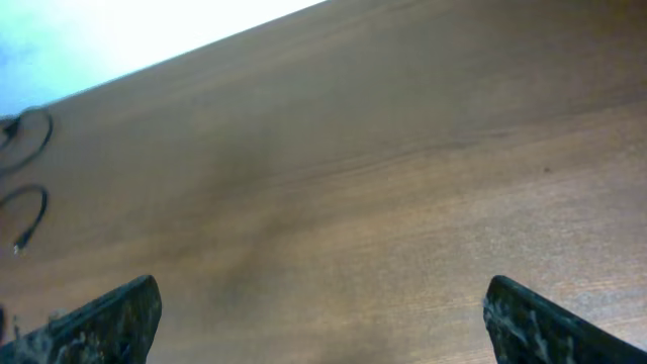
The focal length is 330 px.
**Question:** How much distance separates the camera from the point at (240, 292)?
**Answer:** 41.0 centimetres.

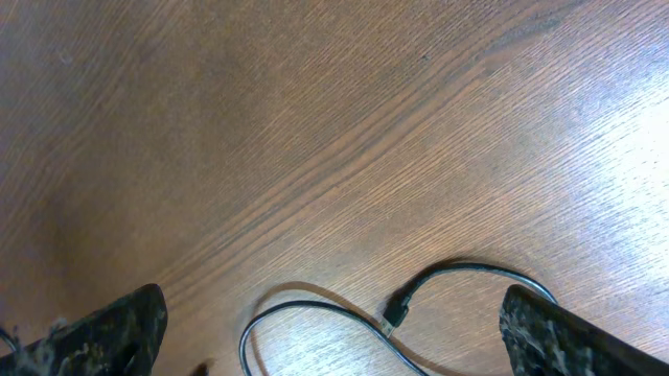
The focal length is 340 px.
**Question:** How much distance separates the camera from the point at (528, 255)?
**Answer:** 24.4 centimetres.

